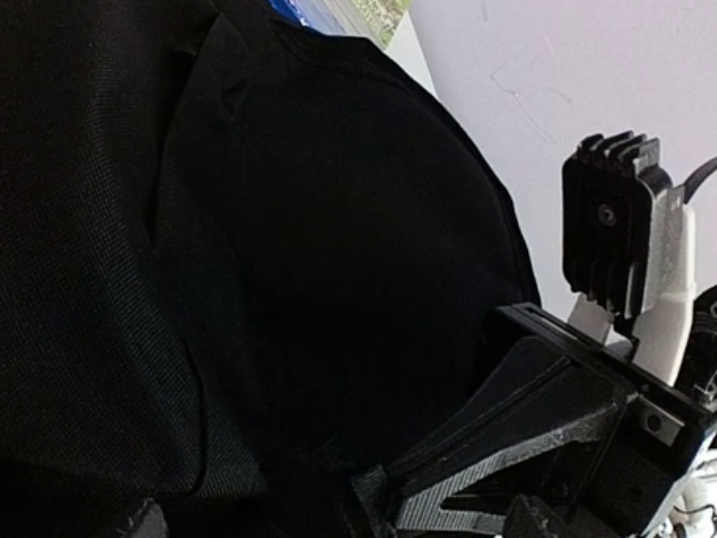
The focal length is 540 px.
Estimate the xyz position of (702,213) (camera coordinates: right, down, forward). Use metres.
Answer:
(0.501, -0.077, 0.668)

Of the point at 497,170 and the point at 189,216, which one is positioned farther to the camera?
the point at 497,170

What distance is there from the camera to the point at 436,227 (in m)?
0.285

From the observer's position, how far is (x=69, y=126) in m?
0.121

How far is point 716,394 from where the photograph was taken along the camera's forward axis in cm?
19.8

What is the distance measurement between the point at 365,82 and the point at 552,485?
0.812 feet

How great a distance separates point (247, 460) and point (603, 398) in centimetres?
11.1

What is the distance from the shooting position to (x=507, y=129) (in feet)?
2.533

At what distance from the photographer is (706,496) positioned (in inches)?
67.67

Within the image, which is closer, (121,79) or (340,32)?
(121,79)

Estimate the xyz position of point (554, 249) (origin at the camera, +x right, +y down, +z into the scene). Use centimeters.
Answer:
(30.3, -2.9, 79.1)

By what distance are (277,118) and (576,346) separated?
0.617ft

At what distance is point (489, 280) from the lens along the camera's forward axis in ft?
0.921

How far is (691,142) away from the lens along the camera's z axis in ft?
2.146

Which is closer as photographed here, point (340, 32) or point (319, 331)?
point (319, 331)

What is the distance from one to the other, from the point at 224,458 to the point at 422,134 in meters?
0.230

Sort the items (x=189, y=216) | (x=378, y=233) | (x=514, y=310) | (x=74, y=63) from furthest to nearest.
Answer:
(x=378, y=233) → (x=514, y=310) → (x=189, y=216) → (x=74, y=63)

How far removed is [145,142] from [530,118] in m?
0.698

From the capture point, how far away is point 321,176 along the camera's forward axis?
0.269m

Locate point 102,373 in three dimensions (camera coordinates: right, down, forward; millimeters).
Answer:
(-59, 25, 113)

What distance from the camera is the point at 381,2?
1.882 feet

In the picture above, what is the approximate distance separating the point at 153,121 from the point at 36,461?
121 millimetres

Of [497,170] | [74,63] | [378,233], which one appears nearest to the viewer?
[74,63]
